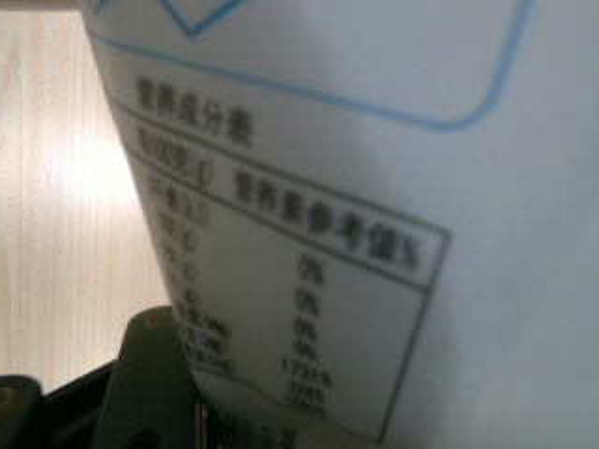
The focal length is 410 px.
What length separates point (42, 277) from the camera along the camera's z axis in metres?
0.18

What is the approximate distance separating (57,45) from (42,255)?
10.0 cm

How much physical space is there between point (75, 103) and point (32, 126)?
3.8 centimetres

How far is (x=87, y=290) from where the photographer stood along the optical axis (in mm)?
221

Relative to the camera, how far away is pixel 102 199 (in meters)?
0.23

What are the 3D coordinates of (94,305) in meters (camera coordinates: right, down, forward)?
(-0.119, 0.047, 0.229)

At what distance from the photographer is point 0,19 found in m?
0.15

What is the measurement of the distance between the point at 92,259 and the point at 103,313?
37 mm

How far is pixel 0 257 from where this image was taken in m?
0.16

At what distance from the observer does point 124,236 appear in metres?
0.26

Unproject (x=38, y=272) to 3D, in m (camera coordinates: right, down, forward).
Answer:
(-0.119, 0.022, 0.180)

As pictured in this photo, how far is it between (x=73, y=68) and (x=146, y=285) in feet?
0.53

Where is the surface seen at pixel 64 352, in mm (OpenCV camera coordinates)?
(-121, 66, 202)

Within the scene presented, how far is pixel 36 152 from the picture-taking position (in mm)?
177

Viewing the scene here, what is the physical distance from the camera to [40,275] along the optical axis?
182mm

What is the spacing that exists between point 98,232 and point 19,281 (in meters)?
0.07

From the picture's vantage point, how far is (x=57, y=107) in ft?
0.62
